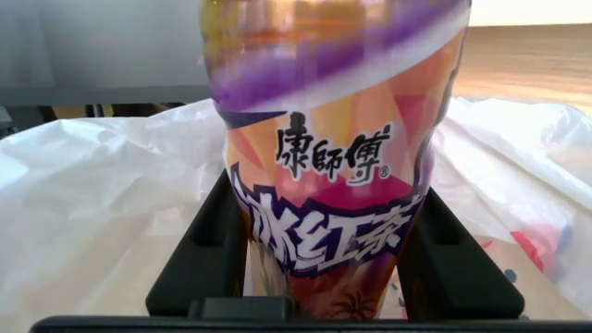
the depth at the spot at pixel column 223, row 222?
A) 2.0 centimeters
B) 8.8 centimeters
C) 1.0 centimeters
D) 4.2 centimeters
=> B
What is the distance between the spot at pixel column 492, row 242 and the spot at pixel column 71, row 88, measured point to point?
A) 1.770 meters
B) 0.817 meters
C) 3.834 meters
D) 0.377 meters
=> D
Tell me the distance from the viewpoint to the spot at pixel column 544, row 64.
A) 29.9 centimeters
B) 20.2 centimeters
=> A
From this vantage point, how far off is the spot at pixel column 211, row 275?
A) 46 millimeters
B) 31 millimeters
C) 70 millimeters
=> C
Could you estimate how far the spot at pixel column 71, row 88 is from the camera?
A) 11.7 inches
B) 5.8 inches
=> A
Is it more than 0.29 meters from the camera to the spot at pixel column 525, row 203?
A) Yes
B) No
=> B
